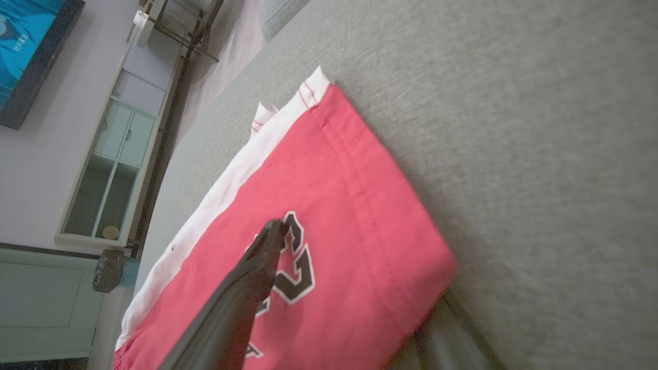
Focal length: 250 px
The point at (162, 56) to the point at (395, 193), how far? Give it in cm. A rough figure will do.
263
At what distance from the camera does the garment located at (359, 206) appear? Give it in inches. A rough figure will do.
3
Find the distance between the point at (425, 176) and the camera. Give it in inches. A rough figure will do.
4
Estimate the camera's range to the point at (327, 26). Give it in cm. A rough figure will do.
18
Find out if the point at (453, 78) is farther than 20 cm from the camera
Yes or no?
No.
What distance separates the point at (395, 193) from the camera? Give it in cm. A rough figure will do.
8
